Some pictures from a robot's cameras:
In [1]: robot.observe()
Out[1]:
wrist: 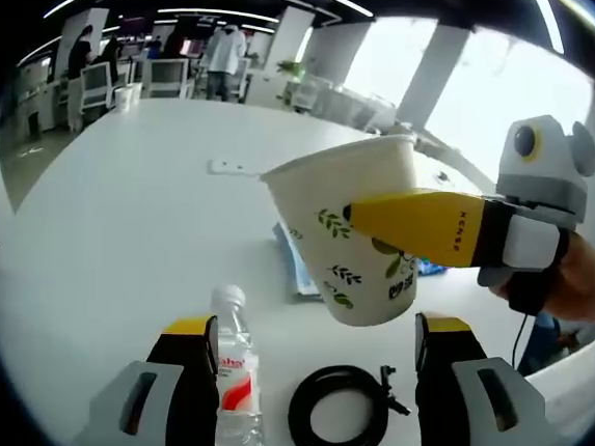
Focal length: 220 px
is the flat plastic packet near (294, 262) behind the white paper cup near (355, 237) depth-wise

yes

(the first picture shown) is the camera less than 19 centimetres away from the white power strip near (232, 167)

no

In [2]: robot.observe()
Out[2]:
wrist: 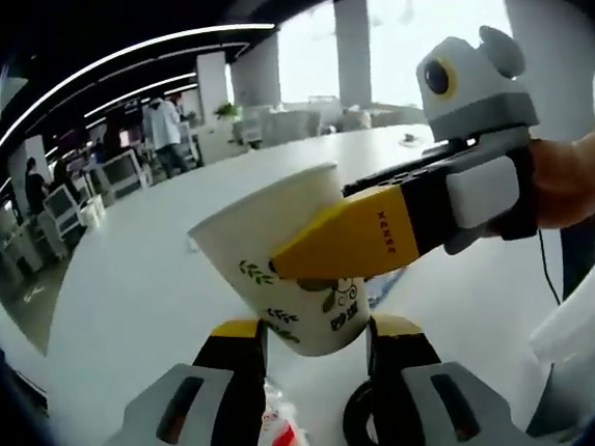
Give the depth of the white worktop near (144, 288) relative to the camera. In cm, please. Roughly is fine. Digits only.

31

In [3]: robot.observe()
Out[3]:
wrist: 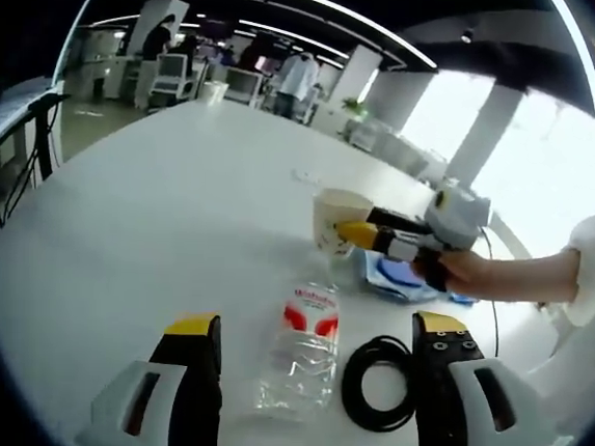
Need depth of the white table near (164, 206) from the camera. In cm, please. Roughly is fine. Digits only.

26

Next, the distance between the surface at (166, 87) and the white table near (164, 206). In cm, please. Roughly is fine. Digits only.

271

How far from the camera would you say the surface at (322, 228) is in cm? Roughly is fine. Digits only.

27

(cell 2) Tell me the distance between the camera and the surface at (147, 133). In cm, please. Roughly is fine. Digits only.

207

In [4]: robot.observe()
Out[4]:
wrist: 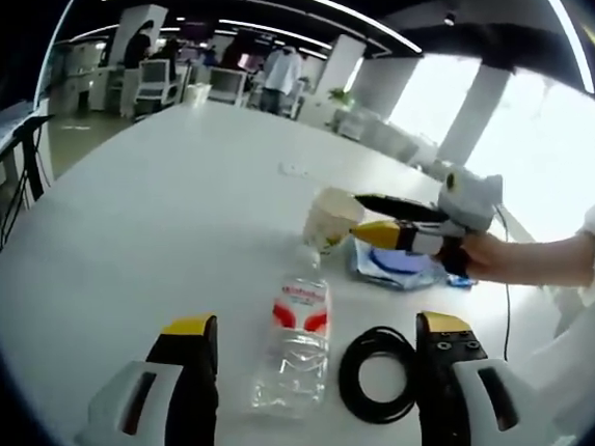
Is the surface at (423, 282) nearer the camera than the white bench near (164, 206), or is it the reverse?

white bench near (164, 206)

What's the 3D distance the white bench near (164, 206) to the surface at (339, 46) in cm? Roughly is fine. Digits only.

588

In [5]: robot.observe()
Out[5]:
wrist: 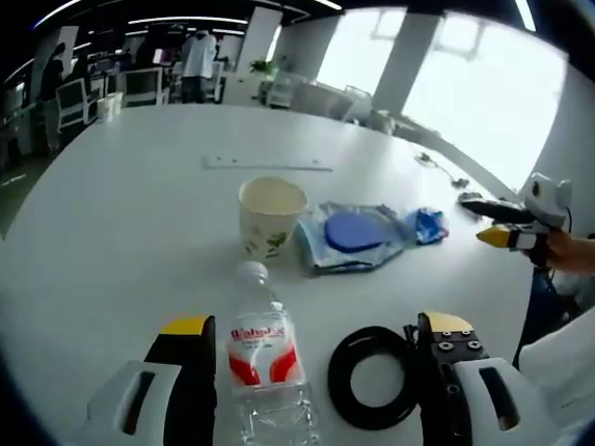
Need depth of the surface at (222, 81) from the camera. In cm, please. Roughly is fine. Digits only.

235

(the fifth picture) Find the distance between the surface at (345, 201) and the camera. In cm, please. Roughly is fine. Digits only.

41

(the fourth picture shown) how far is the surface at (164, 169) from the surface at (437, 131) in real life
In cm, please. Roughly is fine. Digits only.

364

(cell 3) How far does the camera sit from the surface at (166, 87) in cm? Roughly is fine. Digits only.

193

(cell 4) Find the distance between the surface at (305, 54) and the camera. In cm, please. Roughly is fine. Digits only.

454

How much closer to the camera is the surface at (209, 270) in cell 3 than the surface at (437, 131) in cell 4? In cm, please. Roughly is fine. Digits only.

249

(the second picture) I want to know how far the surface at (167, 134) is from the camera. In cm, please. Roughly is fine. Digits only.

211

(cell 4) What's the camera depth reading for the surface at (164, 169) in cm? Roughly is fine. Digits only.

34

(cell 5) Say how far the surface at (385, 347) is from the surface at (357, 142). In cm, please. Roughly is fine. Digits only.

78

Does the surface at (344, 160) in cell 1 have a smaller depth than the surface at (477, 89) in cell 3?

yes

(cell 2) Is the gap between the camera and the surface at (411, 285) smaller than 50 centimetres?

yes

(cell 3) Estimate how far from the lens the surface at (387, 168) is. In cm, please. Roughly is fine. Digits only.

99

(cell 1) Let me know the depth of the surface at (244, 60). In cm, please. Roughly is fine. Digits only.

213

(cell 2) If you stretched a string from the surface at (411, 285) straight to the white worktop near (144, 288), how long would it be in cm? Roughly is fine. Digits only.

44

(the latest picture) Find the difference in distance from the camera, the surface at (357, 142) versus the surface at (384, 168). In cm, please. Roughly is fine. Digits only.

16

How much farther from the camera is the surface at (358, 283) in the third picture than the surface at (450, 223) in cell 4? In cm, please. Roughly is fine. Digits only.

8

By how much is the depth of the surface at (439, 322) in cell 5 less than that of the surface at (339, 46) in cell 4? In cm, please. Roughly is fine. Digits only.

398

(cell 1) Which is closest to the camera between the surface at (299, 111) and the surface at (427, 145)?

surface at (427, 145)

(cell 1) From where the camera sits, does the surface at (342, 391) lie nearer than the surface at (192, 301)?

yes

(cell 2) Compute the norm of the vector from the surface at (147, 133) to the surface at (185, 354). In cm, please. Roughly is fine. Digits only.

280

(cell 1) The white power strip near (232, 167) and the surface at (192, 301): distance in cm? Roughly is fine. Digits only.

29

